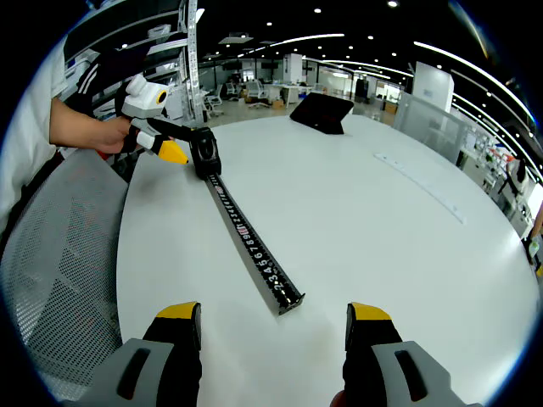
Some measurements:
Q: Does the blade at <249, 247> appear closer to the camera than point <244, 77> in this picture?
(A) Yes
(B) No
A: (A)
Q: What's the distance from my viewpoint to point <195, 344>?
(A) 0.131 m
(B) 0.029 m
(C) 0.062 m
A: (C)
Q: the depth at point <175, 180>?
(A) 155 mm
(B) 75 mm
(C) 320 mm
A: (C)
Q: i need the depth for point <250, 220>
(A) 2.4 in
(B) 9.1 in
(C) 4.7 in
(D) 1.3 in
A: (B)
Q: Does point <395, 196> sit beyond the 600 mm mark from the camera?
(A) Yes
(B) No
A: (B)
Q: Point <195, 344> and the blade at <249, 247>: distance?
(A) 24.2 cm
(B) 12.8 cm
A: (B)
